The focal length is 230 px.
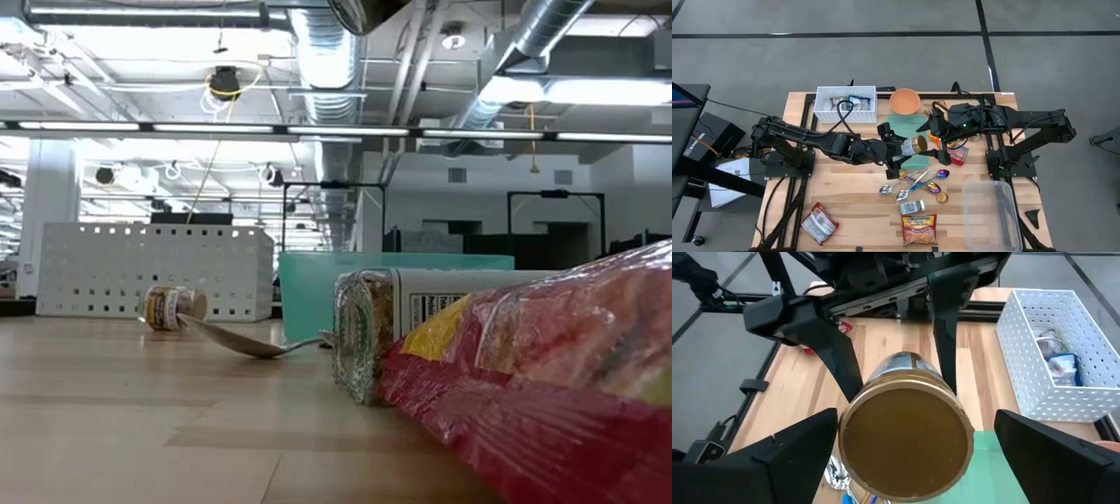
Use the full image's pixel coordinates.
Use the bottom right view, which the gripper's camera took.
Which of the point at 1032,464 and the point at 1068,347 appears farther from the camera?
the point at 1068,347

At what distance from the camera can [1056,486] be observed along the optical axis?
72 mm

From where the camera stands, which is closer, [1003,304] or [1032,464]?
[1032,464]

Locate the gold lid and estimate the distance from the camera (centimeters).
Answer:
(906, 437), 10.1 centimeters

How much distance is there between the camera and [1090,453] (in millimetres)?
65

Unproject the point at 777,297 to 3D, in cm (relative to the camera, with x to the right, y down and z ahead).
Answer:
(-7.8, -5.4, 15.0)

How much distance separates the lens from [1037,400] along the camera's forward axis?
42.0 cm

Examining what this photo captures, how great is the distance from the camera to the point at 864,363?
0.564m

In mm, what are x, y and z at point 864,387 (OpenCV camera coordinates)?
(-16, 4, 109)

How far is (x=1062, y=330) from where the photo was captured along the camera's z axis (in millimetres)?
557

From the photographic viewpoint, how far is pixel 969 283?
14.4cm

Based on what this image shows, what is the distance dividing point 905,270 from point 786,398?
446 millimetres

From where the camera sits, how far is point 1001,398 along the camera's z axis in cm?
50.4

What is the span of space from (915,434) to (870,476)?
29mm

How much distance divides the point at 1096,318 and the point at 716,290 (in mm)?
2750

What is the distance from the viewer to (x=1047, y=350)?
0.529 metres

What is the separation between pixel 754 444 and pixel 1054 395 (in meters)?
0.452
